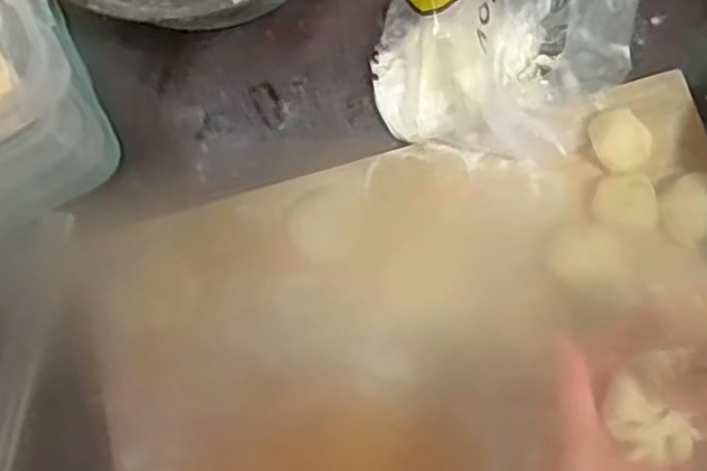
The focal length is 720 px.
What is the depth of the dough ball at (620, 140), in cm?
55.2
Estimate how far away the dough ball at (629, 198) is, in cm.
54.5
